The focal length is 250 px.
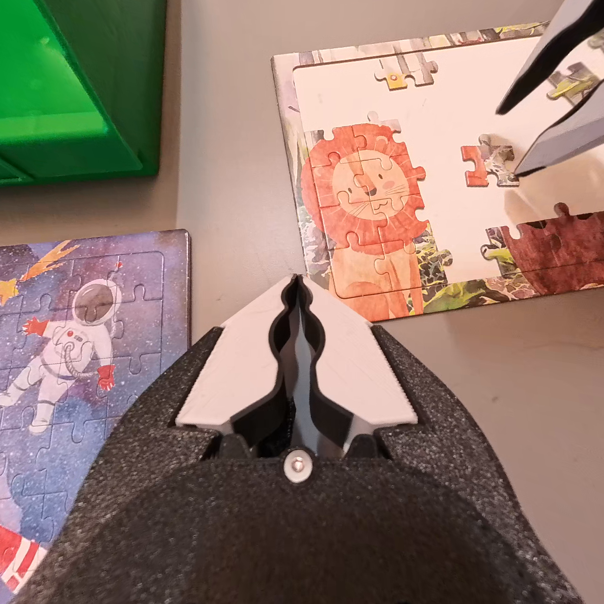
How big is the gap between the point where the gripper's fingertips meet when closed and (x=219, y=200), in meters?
0.079

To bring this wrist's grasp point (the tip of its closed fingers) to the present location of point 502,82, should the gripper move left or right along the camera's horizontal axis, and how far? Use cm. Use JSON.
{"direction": "right", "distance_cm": 15.0}

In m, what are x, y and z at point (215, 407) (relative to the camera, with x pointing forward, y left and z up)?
(0.067, 0.023, -0.028)

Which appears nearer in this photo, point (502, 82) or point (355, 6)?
point (502, 82)

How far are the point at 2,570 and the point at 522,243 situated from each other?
0.324 metres

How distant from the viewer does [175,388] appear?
72 mm

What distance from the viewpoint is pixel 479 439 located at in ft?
0.198

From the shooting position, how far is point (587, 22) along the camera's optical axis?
118mm

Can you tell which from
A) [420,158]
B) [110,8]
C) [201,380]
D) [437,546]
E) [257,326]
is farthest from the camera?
[420,158]

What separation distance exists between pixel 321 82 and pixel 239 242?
14.3cm

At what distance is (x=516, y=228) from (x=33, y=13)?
1.343 ft

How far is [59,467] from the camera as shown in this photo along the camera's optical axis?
0.418ft

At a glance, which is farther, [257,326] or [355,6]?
[355,6]

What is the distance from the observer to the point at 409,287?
153 millimetres

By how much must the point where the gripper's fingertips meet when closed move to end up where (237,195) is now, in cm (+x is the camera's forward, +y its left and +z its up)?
(1.7, 4.3, 5.7)

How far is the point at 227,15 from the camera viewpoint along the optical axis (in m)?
0.210

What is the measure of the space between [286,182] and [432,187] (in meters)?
0.097

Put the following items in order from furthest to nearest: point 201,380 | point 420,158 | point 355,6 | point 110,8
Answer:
point 355,6
point 420,158
point 110,8
point 201,380

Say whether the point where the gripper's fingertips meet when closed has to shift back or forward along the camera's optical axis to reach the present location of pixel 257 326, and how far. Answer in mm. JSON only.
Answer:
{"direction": "back", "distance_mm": 57}

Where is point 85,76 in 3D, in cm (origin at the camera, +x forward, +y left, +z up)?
(10.3, 8.8, 9.2)

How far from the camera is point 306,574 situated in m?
0.039

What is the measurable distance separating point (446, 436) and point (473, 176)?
0.590 feet

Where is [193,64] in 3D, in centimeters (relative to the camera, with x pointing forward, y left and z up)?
(19.8, 8.4, 18.5)

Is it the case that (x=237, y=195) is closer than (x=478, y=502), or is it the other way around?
(x=478, y=502)

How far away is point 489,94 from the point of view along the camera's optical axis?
0.614 ft

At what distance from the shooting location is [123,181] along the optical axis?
0.174 meters

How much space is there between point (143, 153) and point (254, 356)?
0.153m
